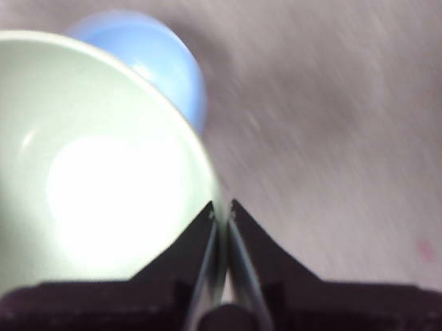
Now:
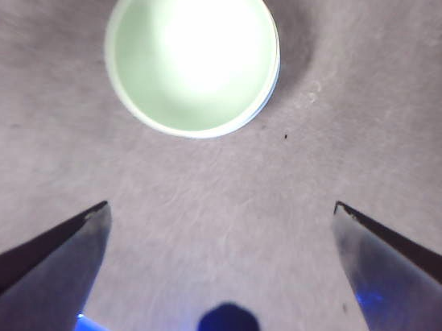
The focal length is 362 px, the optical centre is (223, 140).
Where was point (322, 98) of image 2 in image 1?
[257, 132]
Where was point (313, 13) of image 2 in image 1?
[238, 42]
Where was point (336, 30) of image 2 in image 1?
[263, 57]
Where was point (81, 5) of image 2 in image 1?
out of view
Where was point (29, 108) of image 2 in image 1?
out of view
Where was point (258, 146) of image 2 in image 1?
hidden
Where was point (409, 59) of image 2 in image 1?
[345, 79]
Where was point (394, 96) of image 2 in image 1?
[335, 120]
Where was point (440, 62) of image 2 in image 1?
[380, 78]
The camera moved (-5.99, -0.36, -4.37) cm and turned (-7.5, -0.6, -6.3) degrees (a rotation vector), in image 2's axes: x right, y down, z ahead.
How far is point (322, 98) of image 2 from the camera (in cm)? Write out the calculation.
Match in image 1: (257, 132)
Lens distortion: small
With the camera's turn undone = (257, 132) rotated by (7.5, 0.6, 6.3) degrees = (265, 88)
Parallax in x = 265 − 322 = -57 px
Pixels from centre = 265 − 223 = 42 px
Depth = (focal length × move right − pixels from centre × move ahead) / parallax = (362 × (-5.99) − 42 × (-4.37)) / (-57) = (-2168.38 − (-183.54)) / (-57) = -1984.84 / (-57) = 34.8 cm
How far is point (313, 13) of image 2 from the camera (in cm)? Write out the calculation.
Match in image 1: (238, 42)
Lens distortion: small
With the camera's turn undone = (238, 42) rotated by (7.5, 0.6, 6.3) degrees = (256, -8)
Parallax in x = 256 − 313 = -57 px
Pixels from centre = 256 − 223 = 33 px
Depth = (focal length × move right − pixels from centre × move ahead) / parallax = (362 × (-5.99) − 33 × (-4.37)) / (-57) = (-2168.38 − (-144.21)) / (-57) = -2024.17 / (-57) = 35.5 cm
